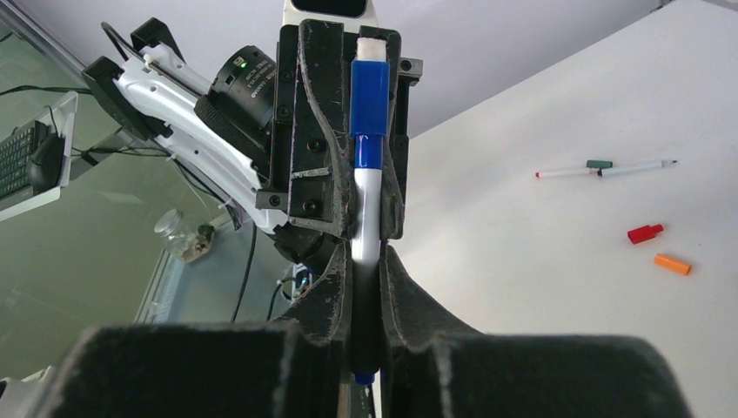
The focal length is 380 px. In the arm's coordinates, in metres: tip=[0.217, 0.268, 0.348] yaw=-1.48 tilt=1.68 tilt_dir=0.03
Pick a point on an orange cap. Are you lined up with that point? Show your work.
Orange cap: at (671, 264)
Spot straight below the gripper: below the image
Error right in the image ≈ 0.191 m
Error up in the image ≈ 0.147 m
Image right, in the arm's axes = (cos(yaw), sin(yaw)) = (cos(-1.48), sin(-1.48)) = (0.091, -0.996)
Image up, in the arm's axes = (-sin(yaw), cos(yaw)) = (0.996, 0.091)
Move = error right · image right + error up · image up = 0.191 · (0.091, -0.996) + 0.147 · (0.996, 0.091) = (0.164, -0.177) m
New position = tip + move = (0.217, 0.268) + (0.164, -0.177) = (0.381, 0.091) m
Length of the move = √(0.164² + (-0.177)²) = 0.241 m
Lined up (within 0.02 m)? 0.241 ≥ 0.02, so no
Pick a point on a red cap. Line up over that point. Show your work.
Red cap: at (644, 232)
Spot straight below the gripper: below the image
Error right in the image ≈ 0.187 m
Error up in the image ≈ 0.194 m
Image right, in the arm's axes = (cos(yaw), sin(yaw)) = (cos(-1.48), sin(-1.48)) = (0.091, -0.996)
Image up, in the arm's axes = (-sin(yaw), cos(yaw)) = (0.996, 0.091)
Move = error right · image right + error up · image up = 0.187 · (0.091, -0.996) + 0.194 · (0.996, 0.091) = (0.210, -0.169) m
New position = tip + move = (0.217, 0.268) + (0.210, -0.169) = (0.427, 0.099) m
Length of the move = √(0.210² + (-0.169)²) = 0.270 m
Already lined up (within 0.02 m)? 0.270 ≥ 0.02, so no
